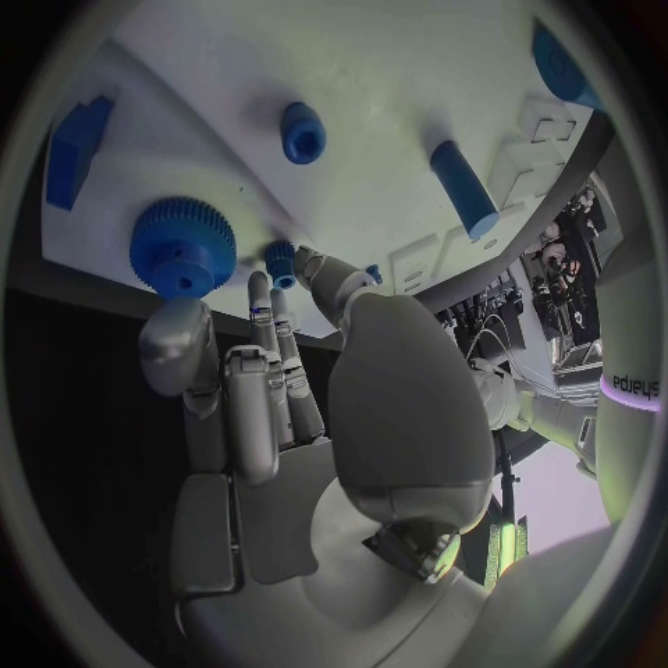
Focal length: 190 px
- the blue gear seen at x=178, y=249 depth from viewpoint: 2.8 in.
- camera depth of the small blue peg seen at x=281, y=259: 4.5 in.
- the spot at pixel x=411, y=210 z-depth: 4.5 in.
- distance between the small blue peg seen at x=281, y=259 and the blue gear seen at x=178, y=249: 2.4 in.
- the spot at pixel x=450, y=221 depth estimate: 5.6 in.
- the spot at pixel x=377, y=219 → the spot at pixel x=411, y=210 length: 1.0 in.
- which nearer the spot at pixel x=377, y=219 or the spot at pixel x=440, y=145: The spot at pixel x=440, y=145.
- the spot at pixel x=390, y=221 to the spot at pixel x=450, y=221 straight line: 3.0 in.
